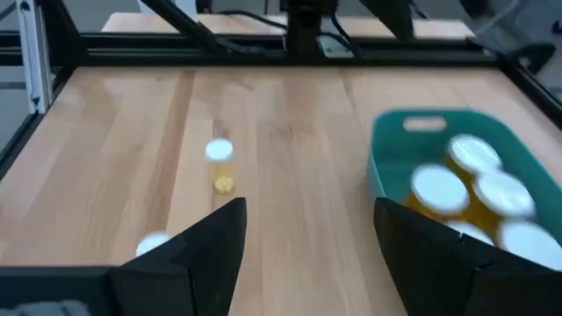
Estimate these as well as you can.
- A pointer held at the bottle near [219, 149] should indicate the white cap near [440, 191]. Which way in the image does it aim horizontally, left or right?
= right
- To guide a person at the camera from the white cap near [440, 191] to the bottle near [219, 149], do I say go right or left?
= left
